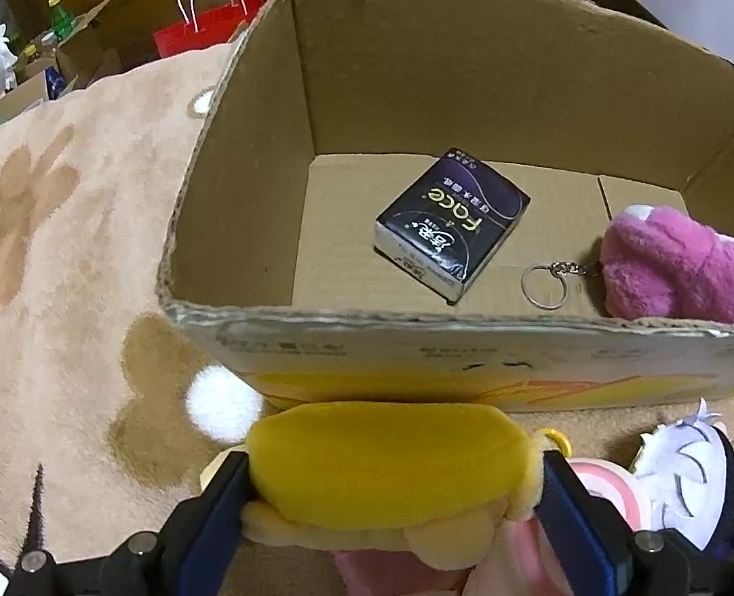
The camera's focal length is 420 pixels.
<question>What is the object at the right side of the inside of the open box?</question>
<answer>It is a fluffy plush toy with a metal key ring attached by a short chain.</answer>
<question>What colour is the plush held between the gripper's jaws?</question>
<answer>Yellow, with paler cream parts.</answer>
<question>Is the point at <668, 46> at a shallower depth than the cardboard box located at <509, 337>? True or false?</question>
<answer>false</answer>
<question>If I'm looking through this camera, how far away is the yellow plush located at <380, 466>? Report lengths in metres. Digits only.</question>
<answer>0.091</answer>
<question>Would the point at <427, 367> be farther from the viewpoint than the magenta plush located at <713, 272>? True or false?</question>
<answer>false</answer>
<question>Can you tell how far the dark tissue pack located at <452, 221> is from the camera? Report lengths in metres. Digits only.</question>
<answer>0.174</answer>
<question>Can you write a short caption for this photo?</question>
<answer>A gripper holds a soft toy in front of an open cardboard box on a fuzzy patterned blanket.</answer>
